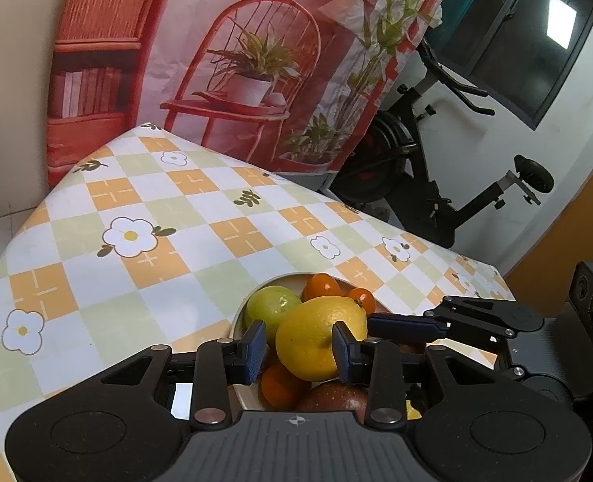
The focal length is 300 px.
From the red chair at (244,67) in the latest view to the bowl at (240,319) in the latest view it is seventy centimetres.
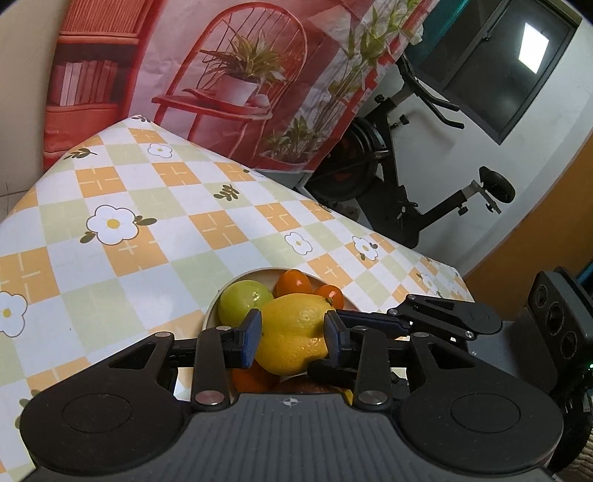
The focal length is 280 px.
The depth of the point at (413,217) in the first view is one hundred thirty-four centimetres.
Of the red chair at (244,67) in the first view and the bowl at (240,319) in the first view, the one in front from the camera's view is the bowl.
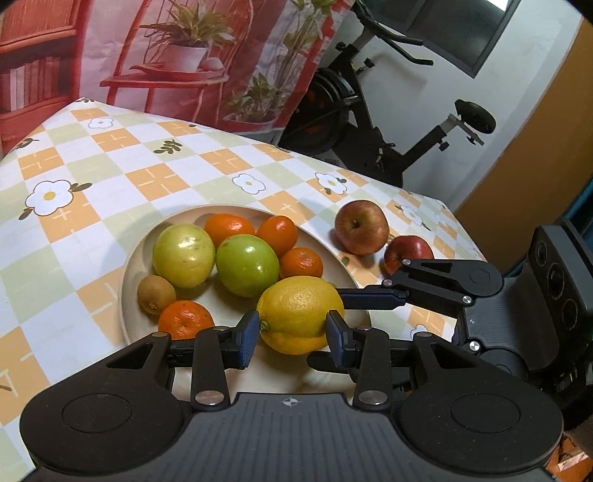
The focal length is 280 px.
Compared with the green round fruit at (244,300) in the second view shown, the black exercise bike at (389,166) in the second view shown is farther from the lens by one hundred six centimetres.
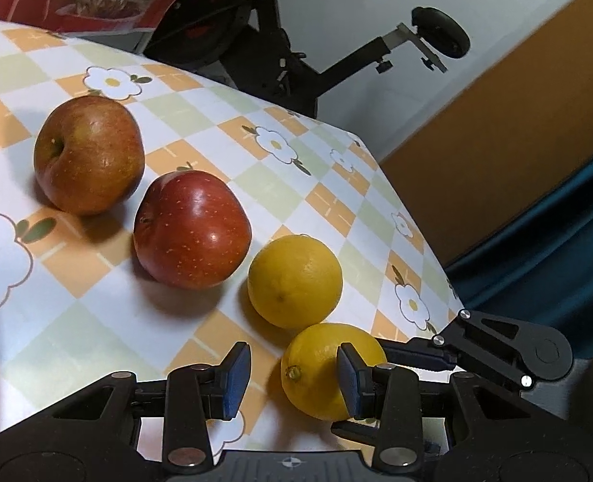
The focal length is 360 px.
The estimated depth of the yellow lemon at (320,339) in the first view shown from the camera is sixteen centimetres.
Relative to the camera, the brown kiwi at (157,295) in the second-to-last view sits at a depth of sixteen centimetres.
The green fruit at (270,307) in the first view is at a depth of twenty-two centimetres.
